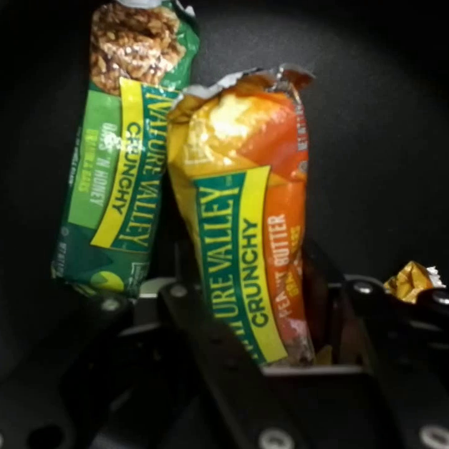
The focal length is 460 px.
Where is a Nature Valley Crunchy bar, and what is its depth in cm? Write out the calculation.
Location: (237, 145)
Endpoints: (182, 215), (303, 214)
Apparent size = sqrt((303 - 182)^2 + (215 - 214)^2) = 121 px
Actual size ≈ 3.7 cm
Distance from the camera = focal length * actual size / apparent size = 460 * 3.7 / 121 = 14.1 cm
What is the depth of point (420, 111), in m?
0.19
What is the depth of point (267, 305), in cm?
14.2
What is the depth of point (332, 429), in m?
0.08
